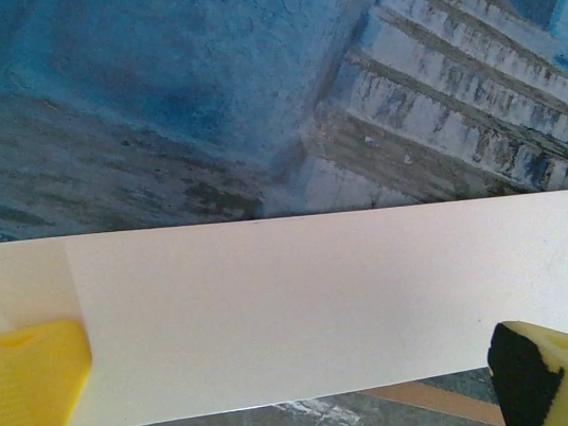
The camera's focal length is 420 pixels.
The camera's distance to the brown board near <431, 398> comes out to 0.120 m.
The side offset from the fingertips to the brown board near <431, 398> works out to 0.043 m to the right.
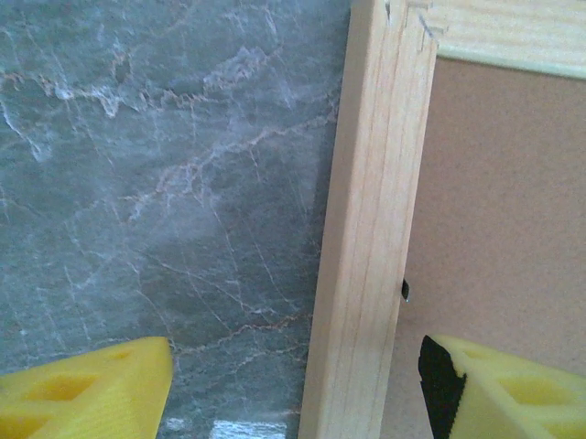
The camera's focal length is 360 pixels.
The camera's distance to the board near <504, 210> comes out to 0.122 m.
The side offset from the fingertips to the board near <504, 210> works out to 0.071 m to the right.
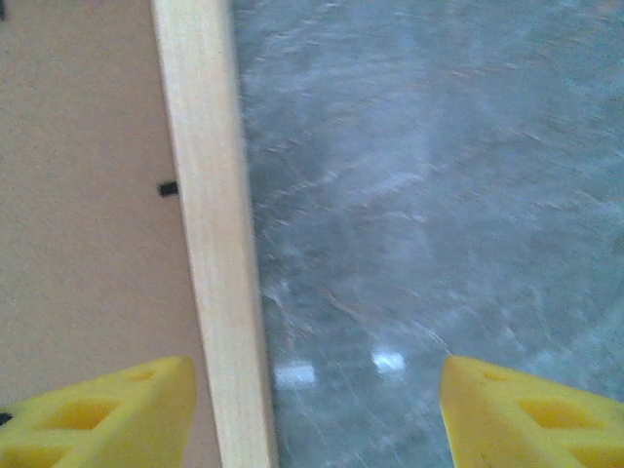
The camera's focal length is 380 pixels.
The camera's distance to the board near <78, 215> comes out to 0.142 m.
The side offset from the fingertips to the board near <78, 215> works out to 0.090 m to the left.
